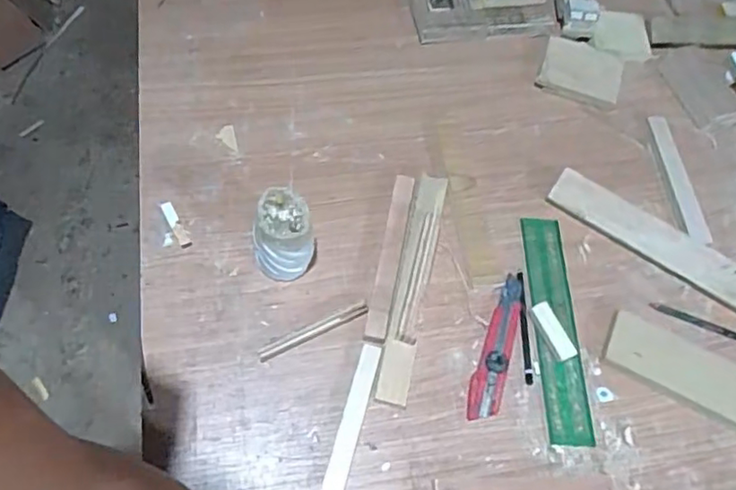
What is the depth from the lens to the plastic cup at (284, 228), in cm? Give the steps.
Edge pixels: (285, 187), (285, 282)
Actual span across the view: about 9.8 cm
Apparent span = 282 - 187 = 95 px
Focal length: about 600 px
Distance = focal length * actual span / apparent span = 600 * 9.8 / 95 = 61.9 cm
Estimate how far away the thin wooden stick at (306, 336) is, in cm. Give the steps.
Edge pixels: (258, 356), (367, 306)
Actual span across the view: about 12.6 cm
Apparent span = sqrt((367 - 258)^2 + (356 - 306)^2) = 120 px
Distance = focal length * actual span / apparent span = 600 * 12.6 / 120 = 63.0 cm
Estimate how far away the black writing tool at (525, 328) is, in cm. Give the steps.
Edge pixels: (520, 272), (529, 385)
Actual span across the view: about 12.1 cm
Apparent span = sqrt((529 - 520)^2 + (385 - 272)^2) = 113 px
Distance = focal length * actual span / apparent span = 600 * 12.1 / 113 = 64.2 cm
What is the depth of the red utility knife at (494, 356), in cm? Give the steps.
Edge pixels: (513, 275), (478, 419)
Actual span across the view: about 15.5 cm
Apparent span = sqrt((513 - 478)^2 + (419 - 275)^2) = 148 px
Distance = focal length * actual span / apparent span = 600 * 15.5 / 148 = 62.8 cm
